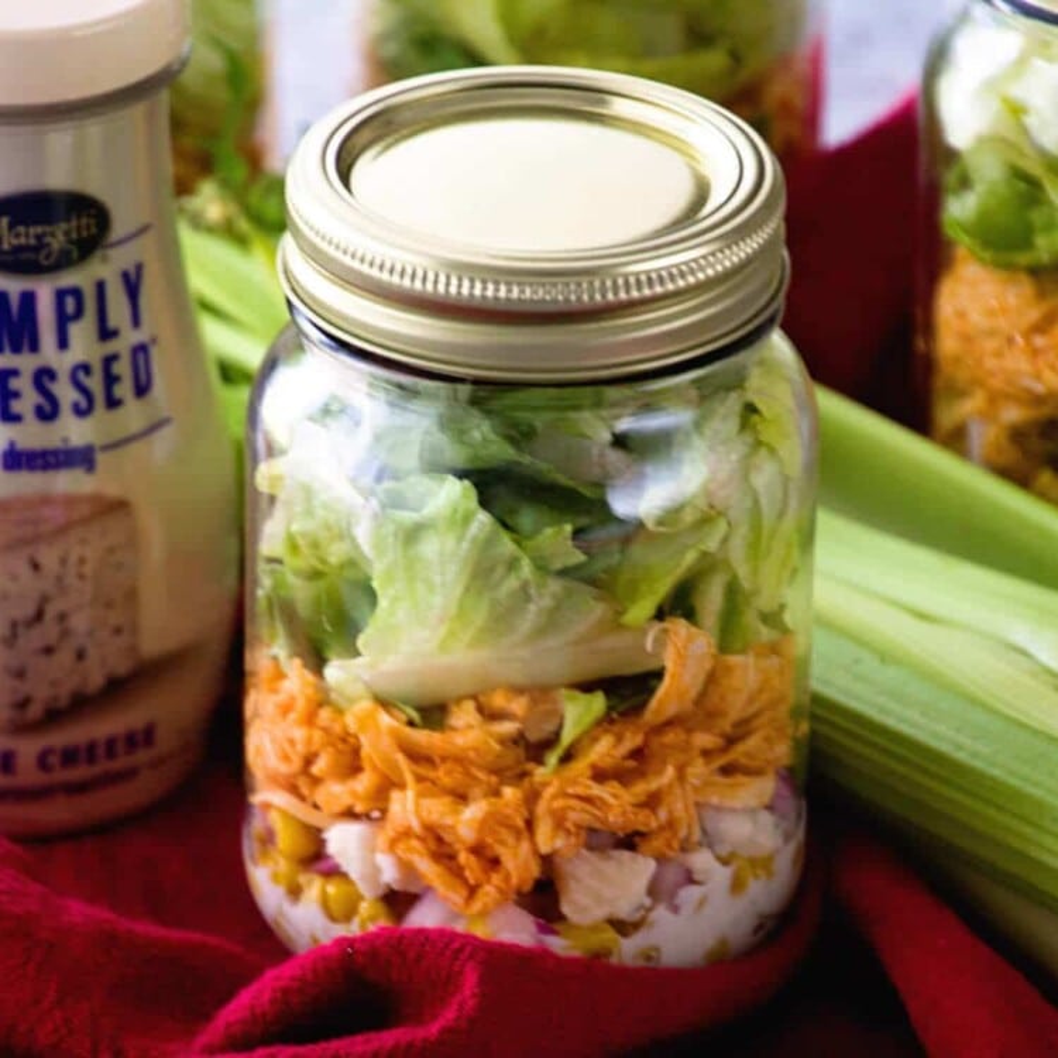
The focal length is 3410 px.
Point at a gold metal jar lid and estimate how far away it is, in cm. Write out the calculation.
Position in the image: (533, 223)
Endpoints: (288, 219), (783, 232)
Size in pixels = √((783 − 288)² + (232 − 219)²) = 495 px
Real size ≈ 7.0 cm
Depth = focal length × real size ÷ size in pixels = 3410 × 7.0 ÷ 495 = 48.2 cm
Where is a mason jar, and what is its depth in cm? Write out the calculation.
Position in the image: (533, 525)
Endpoints: (526, 941), (533, 67)
Size in pixels = √((533 − 526)² + (941 − 67)²) = 874 px
Real size ≈ 12.7 cm
Depth = focal length × real size ÷ size in pixels = 3410 × 12.7 ÷ 874 = 49.6 cm
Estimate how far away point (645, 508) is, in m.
0.482
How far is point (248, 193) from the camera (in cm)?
65.5
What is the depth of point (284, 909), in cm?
53.0
